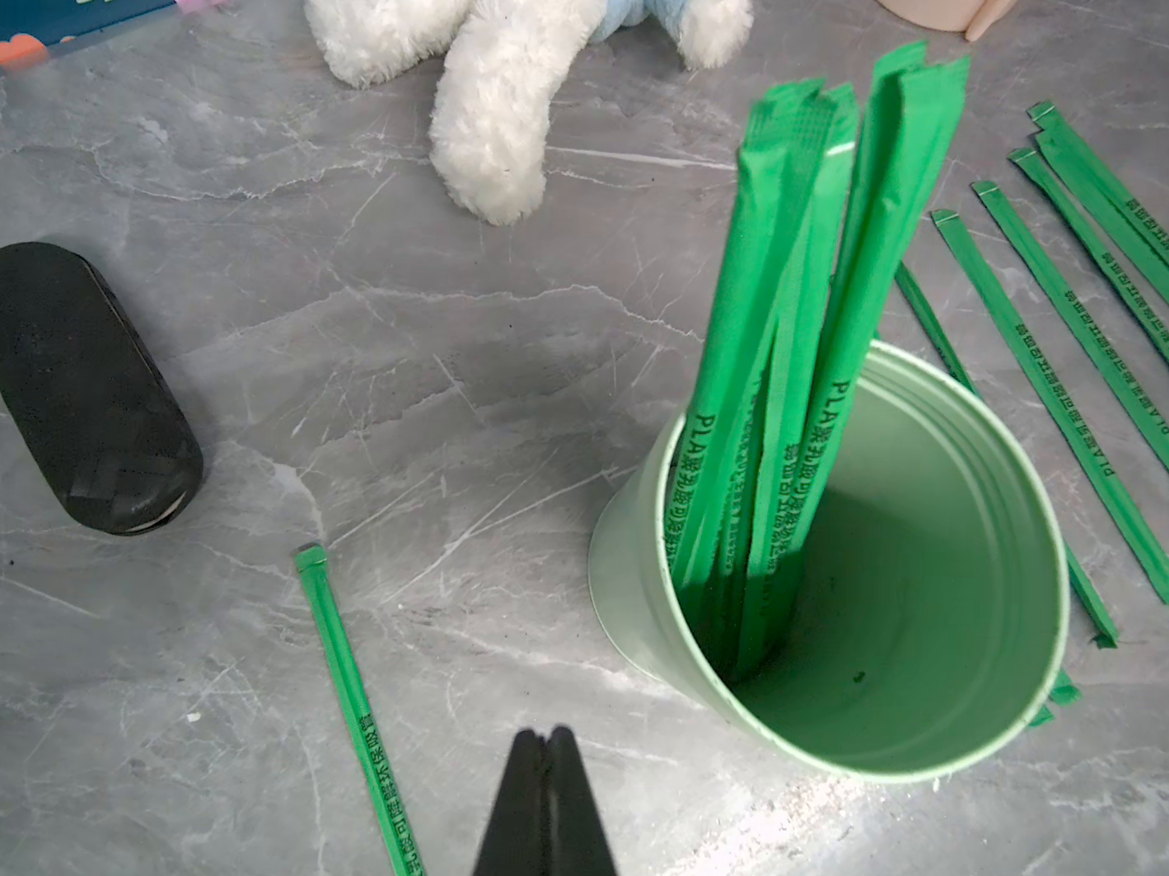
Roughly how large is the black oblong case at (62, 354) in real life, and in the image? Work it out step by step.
Real size ≈ 16.6 cm
Endpoints: (4, 248), (157, 525)
Apparent size = √((157 − 4)² + (525 − 248)²) = 316 px
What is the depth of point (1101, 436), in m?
0.309
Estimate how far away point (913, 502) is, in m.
0.179
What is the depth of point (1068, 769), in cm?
26.5
